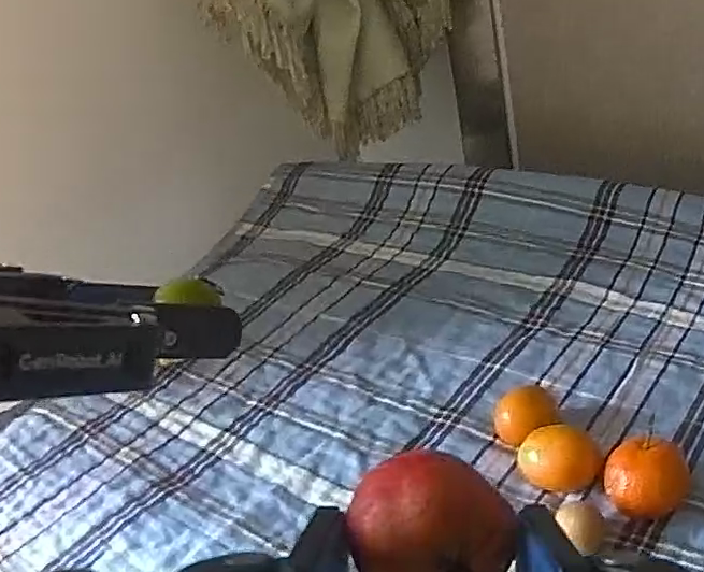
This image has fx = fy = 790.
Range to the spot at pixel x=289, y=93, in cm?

around 72.4 centimeters

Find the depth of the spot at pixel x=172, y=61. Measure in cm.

around 68.9 centimeters

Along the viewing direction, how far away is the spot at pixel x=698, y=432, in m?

around 0.369 meters

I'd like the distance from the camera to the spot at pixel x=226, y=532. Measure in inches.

around 14.7 inches

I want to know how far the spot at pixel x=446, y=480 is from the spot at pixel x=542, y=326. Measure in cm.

around 36.1 centimeters

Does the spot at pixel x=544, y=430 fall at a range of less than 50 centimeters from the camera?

yep

